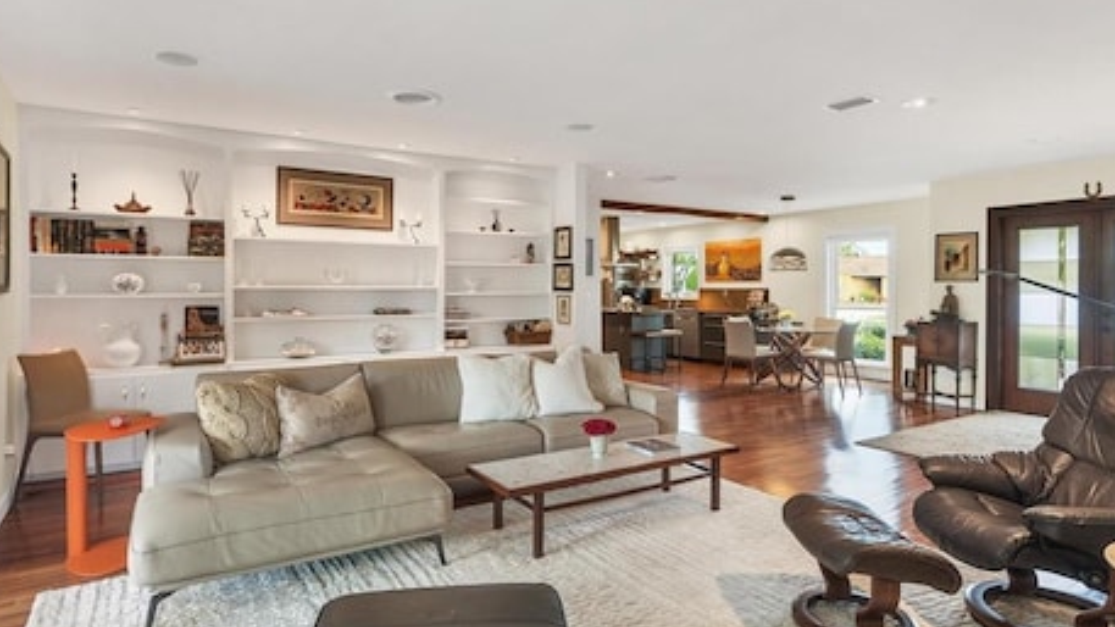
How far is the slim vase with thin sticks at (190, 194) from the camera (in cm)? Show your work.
Edges: (190, 169), (186, 216)
Actual size ≈ 36.6 cm
Size in pixels = √((190 − 186)² + (216 − 169)²) = 47 px
Focal length ≈ 670 px
Distance from the camera = focal length × actual size / size in pixels = 670 × 36.6 / 47 = 521.7 cm
